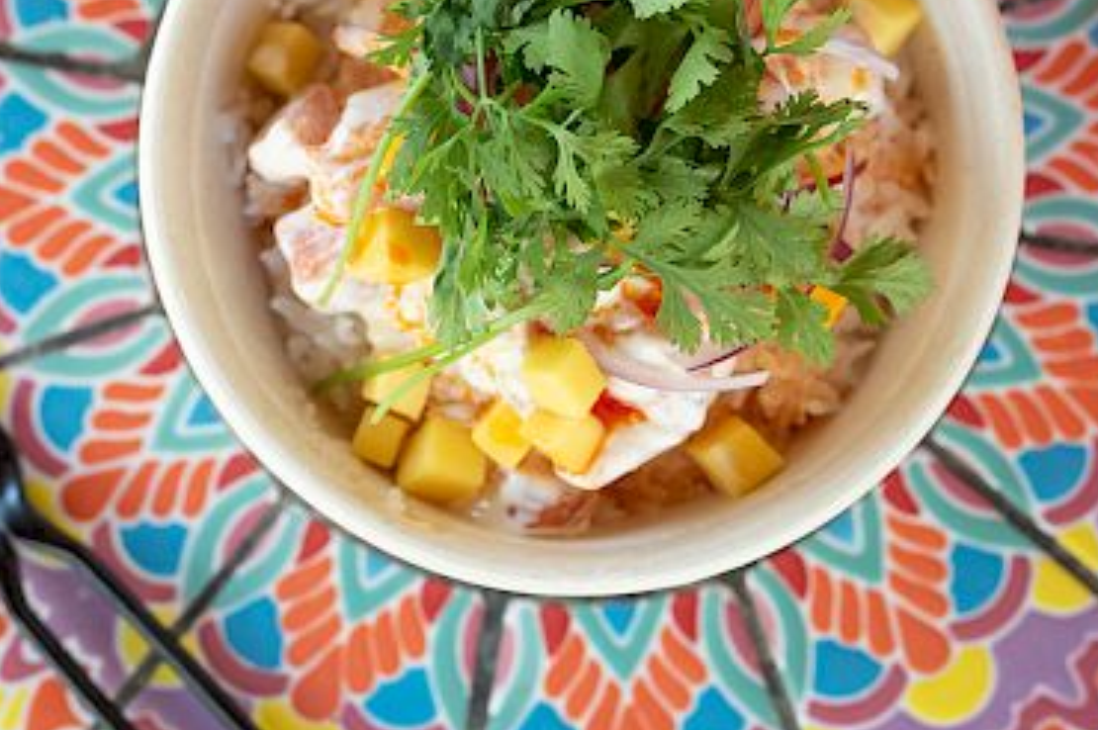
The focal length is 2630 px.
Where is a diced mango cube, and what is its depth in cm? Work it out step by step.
Position in the image: (734, 455)
Edges: (695, 437), (776, 473)
Apparent span = √((776 - 695)² + (473 - 437)²) = 89 px
Actual span ≈ 1.5 cm
Distance = focal length · actual span / apparent span = 2630 · 1.5 / 89 = 44.3 cm
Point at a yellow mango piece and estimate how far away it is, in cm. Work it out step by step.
Position in the image: (440, 461)
Edges: (416, 431), (470, 497)
Apparent span = √((470 - 416)² + (497 - 431)²) = 85 px
Actual span ≈ 1.4 cm
Distance = focal length · actual span / apparent span = 2630 · 1.4 / 85 = 43.3 cm
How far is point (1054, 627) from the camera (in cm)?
46.9
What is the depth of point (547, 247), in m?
0.392
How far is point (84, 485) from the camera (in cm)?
46.7
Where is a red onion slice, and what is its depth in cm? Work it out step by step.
Position in the image: (666, 375)
Edges: (583, 342), (761, 384)
Apparent span = √((761 - 583)² + (384 - 342)²) = 183 px
Actual span ≈ 2.9 cm
Distance = focal length · actual span / apparent span = 2630 · 2.9 / 183 = 41.7 cm
